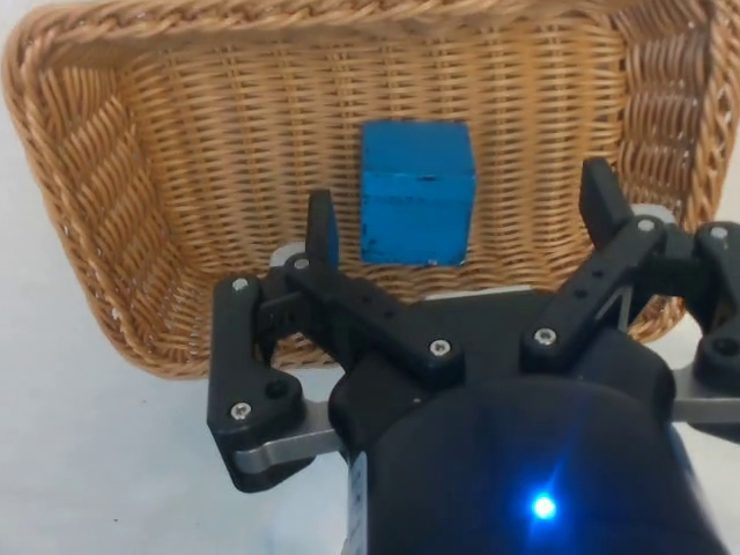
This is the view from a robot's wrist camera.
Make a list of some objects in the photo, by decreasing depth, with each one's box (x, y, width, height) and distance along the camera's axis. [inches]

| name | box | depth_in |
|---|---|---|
| brown wicker basket | [3, 0, 737, 378] | 13.9 |
| blue cube | [361, 121, 115, 145] | 12.2 |

